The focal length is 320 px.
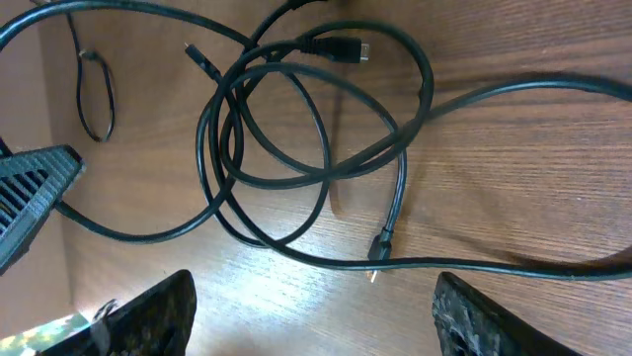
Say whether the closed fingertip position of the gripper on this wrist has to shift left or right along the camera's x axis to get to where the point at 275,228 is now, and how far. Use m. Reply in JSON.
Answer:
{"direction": "left", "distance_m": 0.035}

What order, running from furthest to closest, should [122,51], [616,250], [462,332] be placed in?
[122,51] → [616,250] → [462,332]

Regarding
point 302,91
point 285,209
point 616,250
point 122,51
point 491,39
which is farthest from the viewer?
point 122,51

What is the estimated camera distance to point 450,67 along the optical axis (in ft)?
0.62

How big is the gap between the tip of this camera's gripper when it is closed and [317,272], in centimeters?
18.1

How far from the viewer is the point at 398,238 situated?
0.22 metres

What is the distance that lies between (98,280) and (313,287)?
0.59 metres

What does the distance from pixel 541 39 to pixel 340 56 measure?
0.11 meters

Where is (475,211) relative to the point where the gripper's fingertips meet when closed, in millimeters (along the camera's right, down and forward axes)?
(95, -15, 92)

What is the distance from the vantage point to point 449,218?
0.644ft

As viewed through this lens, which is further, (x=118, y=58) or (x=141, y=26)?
(x=118, y=58)

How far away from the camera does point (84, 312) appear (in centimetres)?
74.1

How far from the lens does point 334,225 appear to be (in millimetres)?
253

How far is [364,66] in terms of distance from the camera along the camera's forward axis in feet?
0.73

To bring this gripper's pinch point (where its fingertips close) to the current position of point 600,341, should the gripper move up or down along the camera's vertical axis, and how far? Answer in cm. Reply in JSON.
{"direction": "down", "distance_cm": 4.6}

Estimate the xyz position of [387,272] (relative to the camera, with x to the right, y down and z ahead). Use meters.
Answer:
(0.053, 0.068, 0.228)

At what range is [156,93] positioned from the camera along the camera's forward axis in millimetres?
418

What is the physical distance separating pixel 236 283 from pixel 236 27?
0.26 meters

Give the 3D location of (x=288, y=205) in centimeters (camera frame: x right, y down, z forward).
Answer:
(-2.1, 2.5, 28.3)

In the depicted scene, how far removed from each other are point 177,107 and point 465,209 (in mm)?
338

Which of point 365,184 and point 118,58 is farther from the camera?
point 118,58

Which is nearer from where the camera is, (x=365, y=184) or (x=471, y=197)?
(x=471, y=197)

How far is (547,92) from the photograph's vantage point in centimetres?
16.0

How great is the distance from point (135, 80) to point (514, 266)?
49.3 cm

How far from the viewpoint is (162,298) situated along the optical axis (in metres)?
0.08

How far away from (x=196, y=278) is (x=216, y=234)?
8.2cm

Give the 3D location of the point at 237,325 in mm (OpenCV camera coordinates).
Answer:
(-84, 165, 352)
